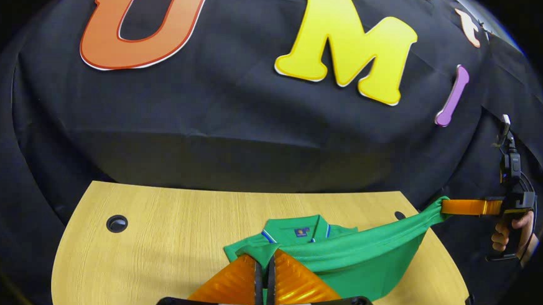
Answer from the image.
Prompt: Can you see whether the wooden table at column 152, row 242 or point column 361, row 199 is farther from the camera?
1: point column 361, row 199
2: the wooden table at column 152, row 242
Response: 1

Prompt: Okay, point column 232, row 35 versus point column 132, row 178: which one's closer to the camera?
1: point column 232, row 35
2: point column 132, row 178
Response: 1

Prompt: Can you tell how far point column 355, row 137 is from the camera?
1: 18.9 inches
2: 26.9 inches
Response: 1

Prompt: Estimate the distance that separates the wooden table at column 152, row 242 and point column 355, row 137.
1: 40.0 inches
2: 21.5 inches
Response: 2

